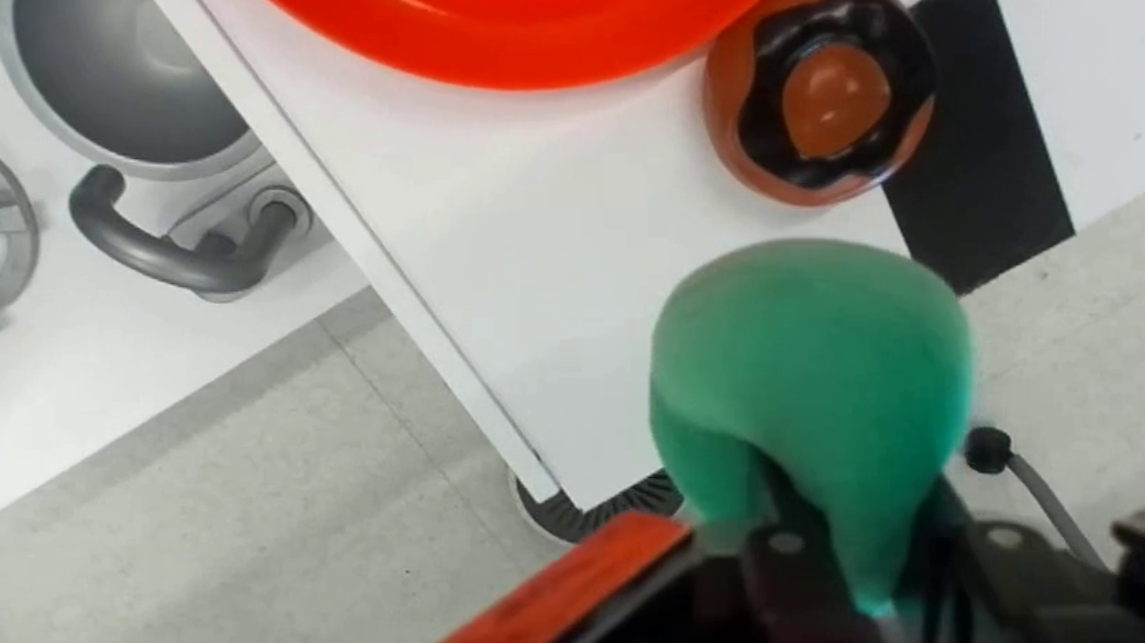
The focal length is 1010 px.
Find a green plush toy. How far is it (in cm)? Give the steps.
Pixel: (813, 330)
Endpoints: (655, 335), (945, 461)
Size in pixels = √((945 − 655)² + (461 − 335)²) = 316 px
Real size ≈ 5.2 cm
Depth = focal length × real size ÷ size in pixels = 1010 × 5.2 ÷ 316 = 16.6 cm
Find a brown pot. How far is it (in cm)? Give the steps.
Pixel: (818, 66)
Endpoints: (728, 168), (910, 16)
Size in pixels = √((910 − 728)² + (168 − 16)²) = 237 px
Real size ≈ 5.9 cm
Depth = focal length × real size ÷ size in pixels = 1010 × 5.9 ÷ 237 = 25.1 cm
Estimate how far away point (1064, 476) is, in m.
1.349
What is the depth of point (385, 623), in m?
1.291
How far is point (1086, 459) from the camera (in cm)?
134.2
